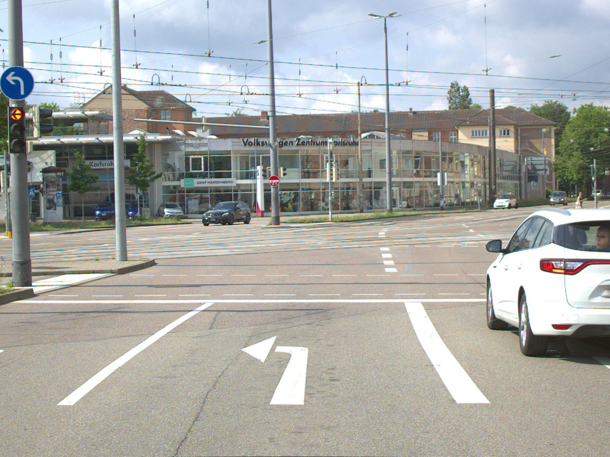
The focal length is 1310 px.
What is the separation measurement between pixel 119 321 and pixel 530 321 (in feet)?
18.0

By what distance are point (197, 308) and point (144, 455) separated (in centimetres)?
1046

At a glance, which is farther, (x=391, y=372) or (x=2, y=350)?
(x=2, y=350)

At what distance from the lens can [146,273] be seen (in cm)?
2718

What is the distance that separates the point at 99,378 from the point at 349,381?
82.9 inches

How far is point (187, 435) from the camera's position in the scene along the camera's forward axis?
8.40 meters

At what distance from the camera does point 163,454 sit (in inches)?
307

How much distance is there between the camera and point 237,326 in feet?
51.8

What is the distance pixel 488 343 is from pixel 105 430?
6404 mm

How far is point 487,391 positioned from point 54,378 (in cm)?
364

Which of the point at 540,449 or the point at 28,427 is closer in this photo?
the point at 540,449

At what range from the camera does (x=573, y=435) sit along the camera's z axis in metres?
8.48

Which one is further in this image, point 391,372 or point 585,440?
point 391,372

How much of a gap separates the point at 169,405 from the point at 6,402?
48.3 inches

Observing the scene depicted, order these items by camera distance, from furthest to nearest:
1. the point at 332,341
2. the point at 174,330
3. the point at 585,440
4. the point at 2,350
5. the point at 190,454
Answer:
the point at 174,330, the point at 332,341, the point at 2,350, the point at 585,440, the point at 190,454

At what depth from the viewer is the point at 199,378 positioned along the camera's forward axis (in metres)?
11.2

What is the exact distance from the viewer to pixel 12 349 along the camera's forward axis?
13.0 meters

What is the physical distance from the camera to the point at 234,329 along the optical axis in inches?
607

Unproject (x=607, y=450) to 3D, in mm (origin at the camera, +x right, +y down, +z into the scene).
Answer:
(1854, 1357, 8058)

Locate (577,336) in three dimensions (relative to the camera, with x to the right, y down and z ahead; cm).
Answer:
(245, 96, 1178)

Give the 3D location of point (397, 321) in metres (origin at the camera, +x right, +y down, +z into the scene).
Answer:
(1.18, 1.17, 16.63)

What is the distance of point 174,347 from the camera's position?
13.4m

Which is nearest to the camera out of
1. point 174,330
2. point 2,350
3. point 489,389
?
point 489,389
